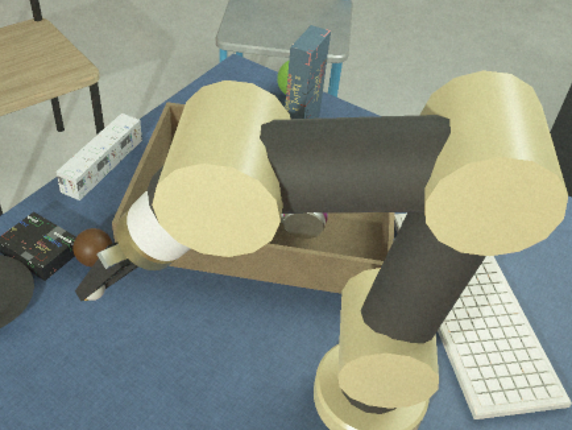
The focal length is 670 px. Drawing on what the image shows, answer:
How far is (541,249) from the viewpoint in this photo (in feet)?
3.54

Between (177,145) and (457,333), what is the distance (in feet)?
1.76

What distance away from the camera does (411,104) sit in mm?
2801

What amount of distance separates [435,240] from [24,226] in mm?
652

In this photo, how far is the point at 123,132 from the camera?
3.727ft

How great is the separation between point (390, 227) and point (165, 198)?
1.635 feet

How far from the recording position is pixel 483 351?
2.991ft

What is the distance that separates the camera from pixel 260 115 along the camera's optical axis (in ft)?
1.92

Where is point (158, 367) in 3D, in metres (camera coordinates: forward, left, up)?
(0.873, 0.167, -0.200)

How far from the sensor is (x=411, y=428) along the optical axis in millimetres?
807

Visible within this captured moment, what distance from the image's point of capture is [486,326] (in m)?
0.95

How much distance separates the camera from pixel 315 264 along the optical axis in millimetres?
948

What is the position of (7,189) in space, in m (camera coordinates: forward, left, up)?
(2.274, 0.960, 0.089)

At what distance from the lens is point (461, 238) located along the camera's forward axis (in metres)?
0.57

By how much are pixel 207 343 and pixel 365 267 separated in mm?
242

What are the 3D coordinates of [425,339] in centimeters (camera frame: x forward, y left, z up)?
(70.9, -14.6, -13.1)
